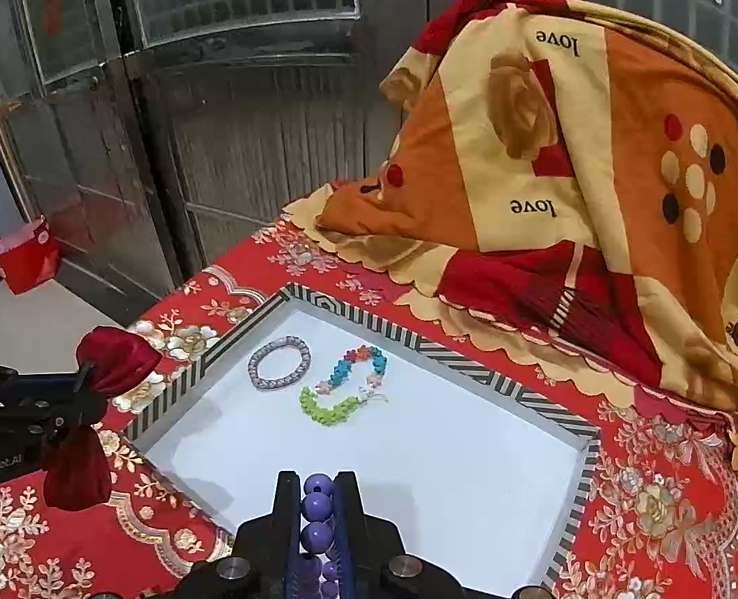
Question: Need depth of point column 62, row 292 from the camera.
Answer: 184.2cm.

Question: What depth does the camera see point column 295, row 172 at?
Answer: About 90.5cm from the camera.

Question: What's the camera depth reading for point column 646, row 392?
Answer: It's roughly 37.9cm from the lens.

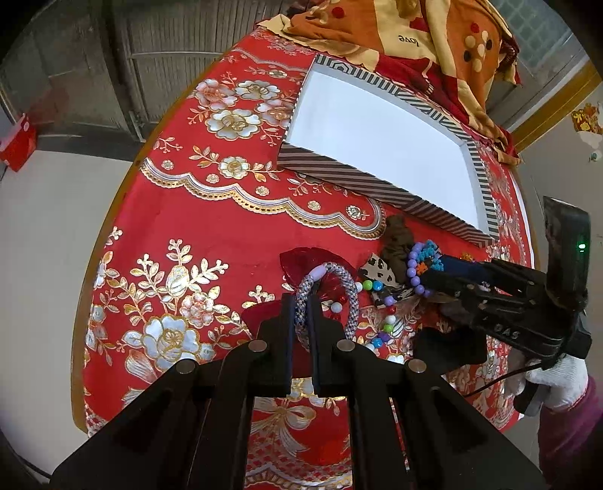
Question: Need depth of the red bow at pixel column 305, row 260 from the camera.
Answer: 19.1cm.

Question: What depth does the camera see point column 215, row 286 at?
Answer: About 18.2cm from the camera.

Question: What's the camera depth reading for the brown scrunchie at pixel column 398, row 239?
Answer: It's roughly 21.7cm from the lens.

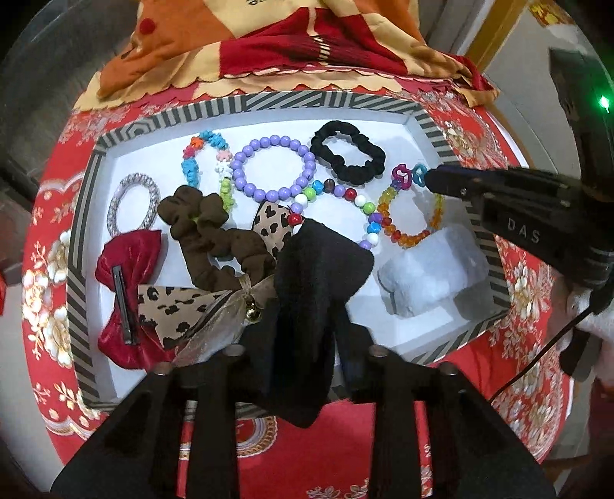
Question: Need depth of the white foam block at pixel column 434, row 273 from the camera.
Answer: 13.9cm.

Question: What depth does the camera see point column 185, row 220 at?
Answer: About 13.3cm from the camera.

Question: What's the camera depth reading for point column 241, row 423?
Answer: It's roughly 12.6cm from the lens.

